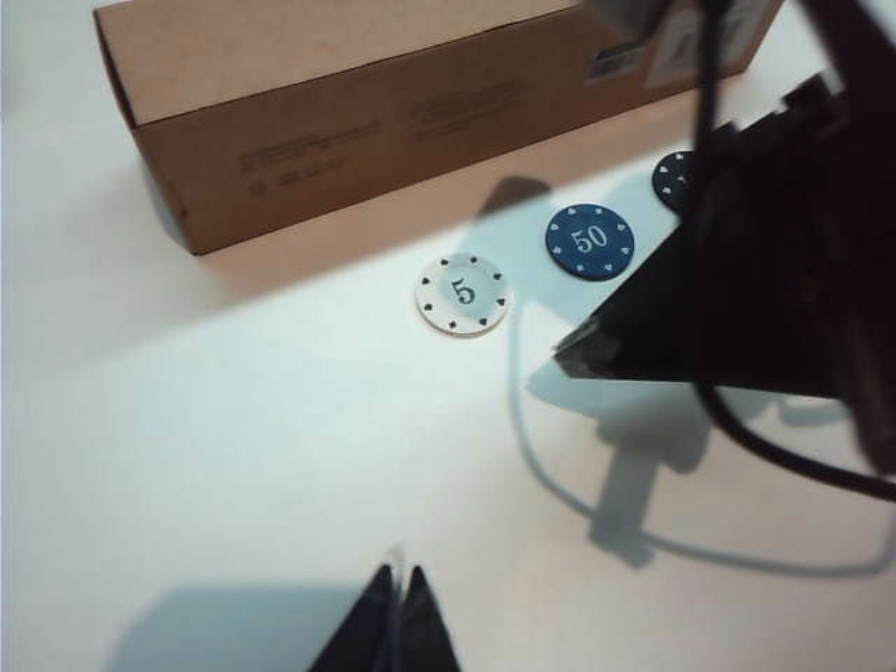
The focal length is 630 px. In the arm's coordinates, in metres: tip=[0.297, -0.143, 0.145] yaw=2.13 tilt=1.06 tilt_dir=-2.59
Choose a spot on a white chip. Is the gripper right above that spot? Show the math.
White chip: at (462, 294)
Going straight down, the gripper lands at: (420, 664)
Error right in the image ≈ 0.010 m
Error up in the image ≈ 0.132 m
Image right, in the arm's axes = (cos(yaw), sin(yaw)) = (cos(2.13), sin(2.13)) = (-0.531, 0.848)
Image up, in the arm's axes = (-sin(yaw), cos(yaw)) = (-0.848, -0.531)
Move = error right × image right + error up × image up = 0.010 × (-0.531, 0.848) + 0.132 × (-0.848, -0.531) = (-0.117, -0.062) m
New position = tip + move = (0.297, -0.143) + (-0.117, -0.062) = (0.180, -0.205) m
Distance to move = √((-0.117)² + (-0.062)²) = 0.132 m
Lined up (within 0.02 m)? 0.132 ≥ 0.02, so no
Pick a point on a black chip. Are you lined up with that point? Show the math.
Black chip: at (675, 177)
Going straight down, the gripper lands at: (420, 664)
Error right in the image ≈ 0.107 m
Error up in the image ≈ 0.201 m
Image right, in the arm's axes = (cos(yaw), sin(yaw)) = (cos(2.13), sin(2.13)) = (-0.531, 0.848)
Image up, in the arm's axes = (-sin(yaw), cos(yaw)) = (-0.848, -0.531)
Move = error right × image right + error up × image up = 0.107 × (-0.531, 0.848) + 0.201 × (-0.848, -0.531) = (-0.227, -0.016) m
New position = tip + move = (0.297, -0.143) + (-0.227, -0.016) = (0.070, -0.159) m
Distance to move = √((-0.227)² + (-0.016)²) = 0.228 m
Lined up (within 0.02 m)? 0.228 ≥ 0.02, so no
